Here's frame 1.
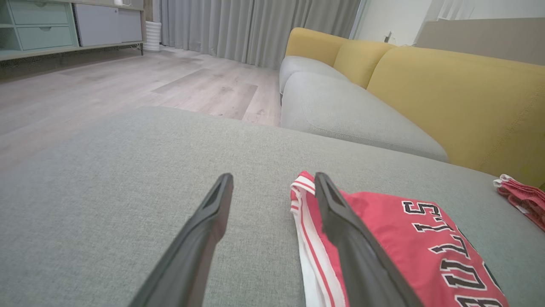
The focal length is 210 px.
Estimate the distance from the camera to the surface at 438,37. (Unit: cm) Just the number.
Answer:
135.6
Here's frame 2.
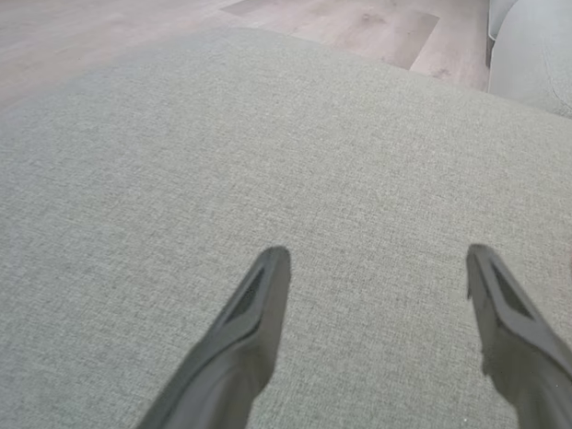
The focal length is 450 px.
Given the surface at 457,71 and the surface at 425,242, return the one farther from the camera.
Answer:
surface at 457,71
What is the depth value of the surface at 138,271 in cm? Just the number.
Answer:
23.1
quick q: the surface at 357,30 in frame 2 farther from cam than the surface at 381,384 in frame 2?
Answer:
Yep
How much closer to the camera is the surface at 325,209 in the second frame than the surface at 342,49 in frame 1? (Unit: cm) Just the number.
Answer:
214.9
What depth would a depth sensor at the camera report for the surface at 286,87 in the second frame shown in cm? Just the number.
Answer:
39.0
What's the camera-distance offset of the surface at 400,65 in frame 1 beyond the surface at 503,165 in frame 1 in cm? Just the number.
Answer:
58.0
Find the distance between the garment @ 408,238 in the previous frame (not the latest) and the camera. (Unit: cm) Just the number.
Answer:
21.2
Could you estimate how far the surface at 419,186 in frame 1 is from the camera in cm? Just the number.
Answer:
35.8
